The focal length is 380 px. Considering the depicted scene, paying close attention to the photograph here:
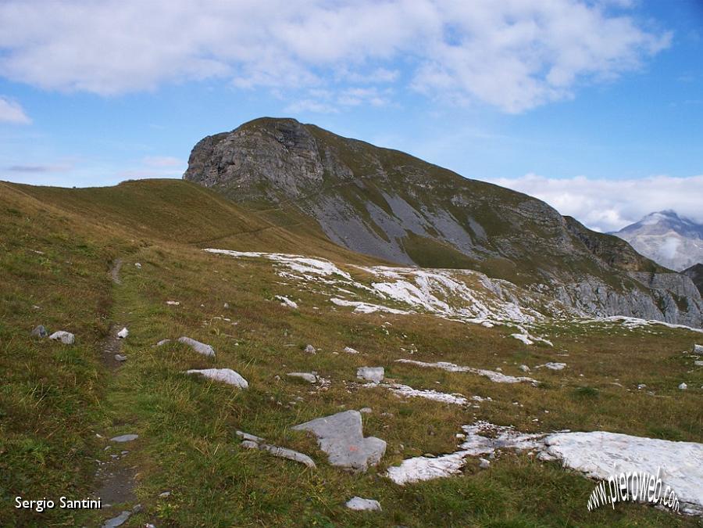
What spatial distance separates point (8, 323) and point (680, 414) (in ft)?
70.2

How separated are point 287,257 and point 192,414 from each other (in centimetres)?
4942

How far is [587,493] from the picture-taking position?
756 cm

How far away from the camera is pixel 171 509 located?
5.29 meters

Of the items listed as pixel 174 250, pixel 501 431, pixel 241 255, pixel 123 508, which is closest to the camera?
pixel 123 508

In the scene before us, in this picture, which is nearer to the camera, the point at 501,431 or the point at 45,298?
the point at 501,431

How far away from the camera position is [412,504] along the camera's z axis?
22.2 feet

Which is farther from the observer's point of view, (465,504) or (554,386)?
(554,386)

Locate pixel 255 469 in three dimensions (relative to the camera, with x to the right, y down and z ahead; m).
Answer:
(-1.64, 3.52, 6.44)

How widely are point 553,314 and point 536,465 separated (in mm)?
78942

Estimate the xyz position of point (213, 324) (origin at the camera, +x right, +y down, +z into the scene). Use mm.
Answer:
(-5948, 2595, 16219)

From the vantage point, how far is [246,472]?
6.29 m

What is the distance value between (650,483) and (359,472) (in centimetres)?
603

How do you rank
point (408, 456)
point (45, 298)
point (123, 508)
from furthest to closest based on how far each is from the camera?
point (45, 298) > point (408, 456) > point (123, 508)

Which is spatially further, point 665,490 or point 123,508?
point 665,490

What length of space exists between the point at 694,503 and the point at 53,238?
3081 centimetres

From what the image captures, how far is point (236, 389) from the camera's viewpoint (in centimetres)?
939

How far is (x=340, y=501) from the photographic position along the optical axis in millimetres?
6391

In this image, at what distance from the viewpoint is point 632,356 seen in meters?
27.4

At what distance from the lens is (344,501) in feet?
21.2

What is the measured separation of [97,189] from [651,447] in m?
75.5

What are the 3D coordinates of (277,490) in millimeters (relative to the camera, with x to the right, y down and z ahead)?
(-1189, 3636, 6055)

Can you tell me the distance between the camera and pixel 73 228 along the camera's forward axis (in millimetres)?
29750
